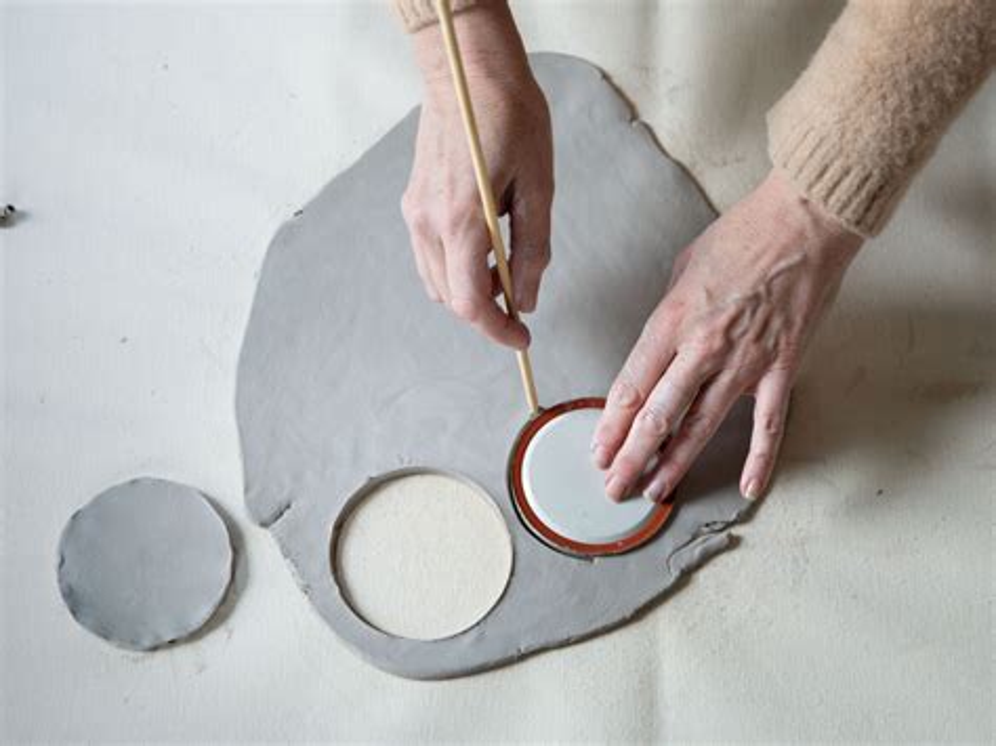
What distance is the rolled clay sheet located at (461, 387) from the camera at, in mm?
870 mm
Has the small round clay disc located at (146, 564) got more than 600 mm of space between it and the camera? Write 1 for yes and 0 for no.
1
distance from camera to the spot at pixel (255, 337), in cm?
89.1 cm
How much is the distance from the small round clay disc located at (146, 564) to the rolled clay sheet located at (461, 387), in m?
0.180 m
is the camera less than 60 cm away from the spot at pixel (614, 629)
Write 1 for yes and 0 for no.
0
